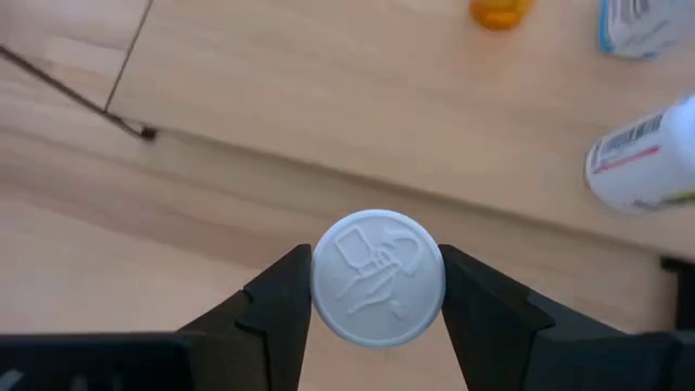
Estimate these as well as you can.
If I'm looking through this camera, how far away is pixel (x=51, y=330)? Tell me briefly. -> The camera is 9.9 inches from pixel (x=51, y=330).
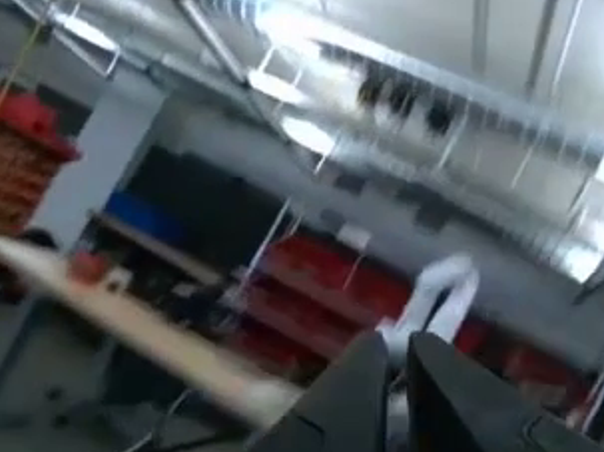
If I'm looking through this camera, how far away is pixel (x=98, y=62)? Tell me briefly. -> The camera is 214.9 inches from pixel (x=98, y=62).
